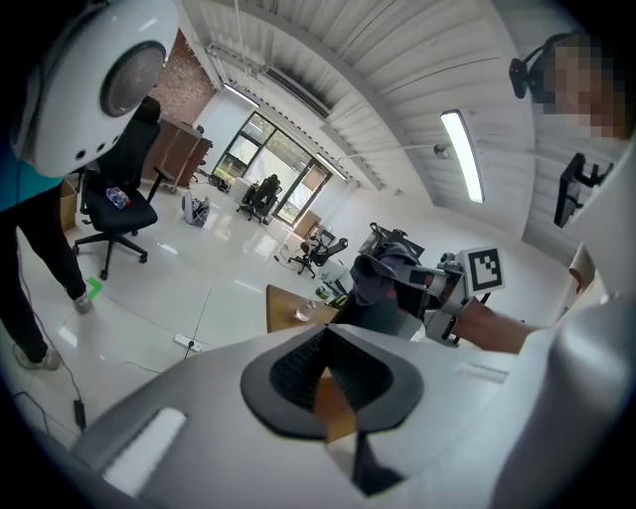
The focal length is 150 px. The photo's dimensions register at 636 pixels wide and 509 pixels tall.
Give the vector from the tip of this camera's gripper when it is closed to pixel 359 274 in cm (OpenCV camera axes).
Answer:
(5.0, -1.9, 11.0)

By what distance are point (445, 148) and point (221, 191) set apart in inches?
194.24

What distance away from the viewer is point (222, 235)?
2067mm

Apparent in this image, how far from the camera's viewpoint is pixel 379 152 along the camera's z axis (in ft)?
8.859

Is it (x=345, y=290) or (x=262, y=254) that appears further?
(x=345, y=290)

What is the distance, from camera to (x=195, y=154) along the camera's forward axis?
167.5cm

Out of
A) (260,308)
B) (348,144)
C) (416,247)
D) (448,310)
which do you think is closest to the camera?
(448,310)

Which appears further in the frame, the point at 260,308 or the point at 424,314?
the point at 260,308

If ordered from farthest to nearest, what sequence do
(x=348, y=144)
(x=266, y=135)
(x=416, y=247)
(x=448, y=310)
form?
(x=266, y=135)
(x=348, y=144)
(x=416, y=247)
(x=448, y=310)

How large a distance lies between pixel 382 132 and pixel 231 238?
3.083 metres

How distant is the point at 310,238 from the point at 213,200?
2.399 m

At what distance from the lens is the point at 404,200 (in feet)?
10.444

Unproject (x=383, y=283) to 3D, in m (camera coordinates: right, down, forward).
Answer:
(0.099, 0.051, 0.227)

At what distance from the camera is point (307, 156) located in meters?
4.696

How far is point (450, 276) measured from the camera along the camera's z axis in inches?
6.95

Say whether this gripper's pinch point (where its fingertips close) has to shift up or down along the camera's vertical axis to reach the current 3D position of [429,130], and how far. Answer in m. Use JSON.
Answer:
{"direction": "up", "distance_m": 1.653}

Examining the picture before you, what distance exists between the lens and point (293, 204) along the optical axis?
524.5cm

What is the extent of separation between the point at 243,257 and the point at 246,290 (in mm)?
655

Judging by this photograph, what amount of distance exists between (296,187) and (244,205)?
217.3cm

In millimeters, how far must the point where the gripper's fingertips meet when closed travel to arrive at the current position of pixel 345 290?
3302

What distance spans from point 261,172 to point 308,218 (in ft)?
7.389

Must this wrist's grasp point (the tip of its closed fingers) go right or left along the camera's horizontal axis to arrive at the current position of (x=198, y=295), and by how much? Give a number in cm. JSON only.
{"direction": "left", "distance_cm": 103.5}

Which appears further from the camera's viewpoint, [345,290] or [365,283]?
[345,290]

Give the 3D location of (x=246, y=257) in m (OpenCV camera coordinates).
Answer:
(-1.070, 0.090, 2.045)

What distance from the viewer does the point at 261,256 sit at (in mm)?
2351

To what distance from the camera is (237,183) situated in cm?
373.1

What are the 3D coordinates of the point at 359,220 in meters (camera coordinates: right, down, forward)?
(1.082, -0.894, 4.120)
